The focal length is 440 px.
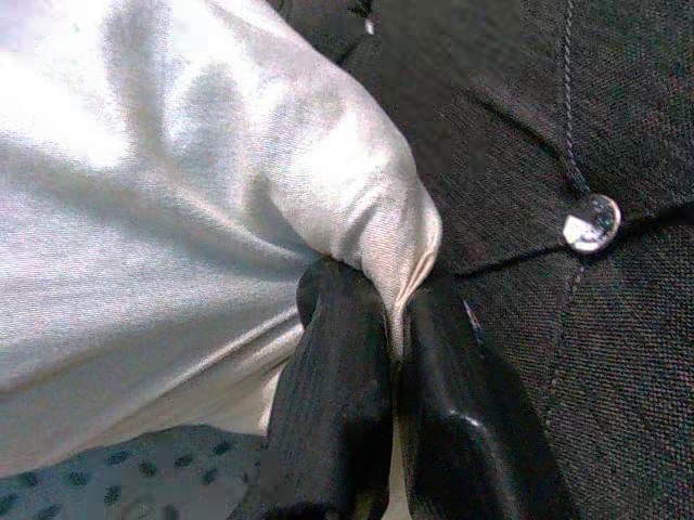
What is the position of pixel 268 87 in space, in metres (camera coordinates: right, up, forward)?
(-0.016, 0.034, 0.090)

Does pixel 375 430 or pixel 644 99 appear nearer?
pixel 375 430

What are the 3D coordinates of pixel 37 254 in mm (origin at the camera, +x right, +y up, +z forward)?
(-61, 0, 87)

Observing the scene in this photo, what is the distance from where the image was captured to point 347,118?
88mm

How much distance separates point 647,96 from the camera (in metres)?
0.107

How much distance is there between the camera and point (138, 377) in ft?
0.312

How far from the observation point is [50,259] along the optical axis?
0.087m

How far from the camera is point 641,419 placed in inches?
3.92

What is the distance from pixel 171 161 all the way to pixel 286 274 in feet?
0.108

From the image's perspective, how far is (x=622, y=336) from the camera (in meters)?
0.107

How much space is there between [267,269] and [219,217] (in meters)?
0.015

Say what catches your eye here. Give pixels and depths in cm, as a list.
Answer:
- pillow (195,206): 8.9 cm
- button (590,222): 11.8 cm

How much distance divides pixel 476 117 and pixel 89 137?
0.119 m

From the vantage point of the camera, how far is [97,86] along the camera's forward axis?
90 mm

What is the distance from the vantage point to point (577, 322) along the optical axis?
4.57 inches

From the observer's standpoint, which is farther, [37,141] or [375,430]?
[37,141]

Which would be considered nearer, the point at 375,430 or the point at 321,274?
the point at 375,430
